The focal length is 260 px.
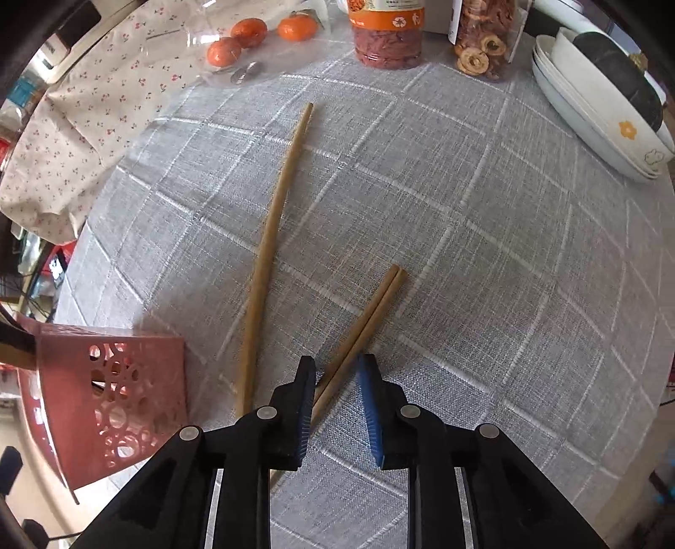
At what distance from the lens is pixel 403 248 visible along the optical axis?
12.8cm

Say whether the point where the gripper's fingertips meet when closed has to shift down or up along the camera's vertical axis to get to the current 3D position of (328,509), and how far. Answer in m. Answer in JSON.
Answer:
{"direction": "down", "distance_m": 0.088}

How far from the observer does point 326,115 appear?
0.144 metres

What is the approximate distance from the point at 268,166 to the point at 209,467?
6.27 inches

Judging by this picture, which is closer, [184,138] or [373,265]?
[373,265]

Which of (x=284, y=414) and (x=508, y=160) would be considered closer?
(x=284, y=414)

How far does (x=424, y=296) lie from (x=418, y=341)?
22 millimetres

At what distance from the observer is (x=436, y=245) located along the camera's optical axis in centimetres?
12.5

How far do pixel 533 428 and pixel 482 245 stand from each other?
0.363ft

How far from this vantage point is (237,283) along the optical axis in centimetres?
13.8

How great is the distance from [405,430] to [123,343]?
0.124 m

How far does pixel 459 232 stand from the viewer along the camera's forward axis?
12.4cm

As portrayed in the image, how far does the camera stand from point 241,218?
5.61 inches

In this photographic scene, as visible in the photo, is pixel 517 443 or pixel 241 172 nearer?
pixel 517 443

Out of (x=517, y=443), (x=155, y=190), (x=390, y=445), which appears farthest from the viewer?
(x=155, y=190)

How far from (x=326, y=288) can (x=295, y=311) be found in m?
0.020

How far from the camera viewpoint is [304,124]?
141 millimetres

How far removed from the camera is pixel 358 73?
0.147 m

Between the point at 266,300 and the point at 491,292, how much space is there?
0.118 metres

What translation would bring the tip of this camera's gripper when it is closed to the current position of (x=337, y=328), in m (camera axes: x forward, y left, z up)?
(-0.001, 0.002, 0.021)

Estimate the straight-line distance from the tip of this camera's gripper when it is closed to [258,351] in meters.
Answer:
0.044

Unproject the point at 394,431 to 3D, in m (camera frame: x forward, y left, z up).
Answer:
(0.069, -0.016, -0.040)

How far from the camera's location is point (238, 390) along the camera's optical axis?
0.411ft

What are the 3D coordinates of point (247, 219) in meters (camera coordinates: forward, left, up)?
(0.142, 0.054, 0.046)

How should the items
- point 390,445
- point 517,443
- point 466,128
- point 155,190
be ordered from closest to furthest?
point 390,445 → point 517,443 → point 466,128 → point 155,190

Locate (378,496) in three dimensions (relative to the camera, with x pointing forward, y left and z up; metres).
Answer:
(0.113, -0.022, -0.111)

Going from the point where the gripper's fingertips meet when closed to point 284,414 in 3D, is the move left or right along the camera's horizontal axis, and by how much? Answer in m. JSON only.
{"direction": "left", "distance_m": 0.020}
